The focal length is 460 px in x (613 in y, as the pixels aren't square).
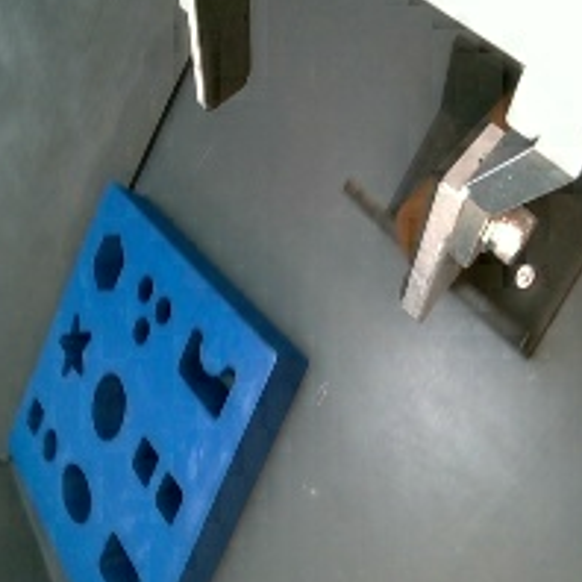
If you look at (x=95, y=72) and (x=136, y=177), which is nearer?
(x=95, y=72)

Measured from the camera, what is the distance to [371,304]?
344 mm

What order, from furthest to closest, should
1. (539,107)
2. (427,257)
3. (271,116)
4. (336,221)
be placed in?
(271,116)
(336,221)
(427,257)
(539,107)

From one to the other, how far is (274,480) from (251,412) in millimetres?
65

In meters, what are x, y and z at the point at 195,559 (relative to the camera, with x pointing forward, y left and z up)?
(0.347, 0.072, -0.151)

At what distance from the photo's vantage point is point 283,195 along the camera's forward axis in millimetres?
392

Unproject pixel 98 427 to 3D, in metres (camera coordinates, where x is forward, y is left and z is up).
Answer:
(0.403, 0.169, -0.090)

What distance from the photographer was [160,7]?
1.445 feet

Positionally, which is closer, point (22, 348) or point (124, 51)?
point (124, 51)

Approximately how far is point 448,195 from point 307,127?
0.298 metres

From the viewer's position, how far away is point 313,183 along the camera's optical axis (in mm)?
379

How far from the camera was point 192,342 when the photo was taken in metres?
0.365

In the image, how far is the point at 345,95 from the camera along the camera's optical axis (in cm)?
37.4

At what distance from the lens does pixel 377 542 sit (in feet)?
1.056

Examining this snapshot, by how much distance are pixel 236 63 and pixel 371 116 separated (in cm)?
24.0

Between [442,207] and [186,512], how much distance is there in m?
0.294

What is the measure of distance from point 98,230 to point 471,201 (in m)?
0.397

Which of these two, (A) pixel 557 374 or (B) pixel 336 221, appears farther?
(B) pixel 336 221

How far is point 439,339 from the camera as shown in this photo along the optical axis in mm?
317

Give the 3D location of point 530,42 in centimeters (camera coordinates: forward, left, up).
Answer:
(6.8, -3.6, 2.8)

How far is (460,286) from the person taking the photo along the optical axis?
0.259m

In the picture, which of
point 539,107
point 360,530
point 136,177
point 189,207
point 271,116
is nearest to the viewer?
point 539,107

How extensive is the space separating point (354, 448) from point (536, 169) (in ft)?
0.869
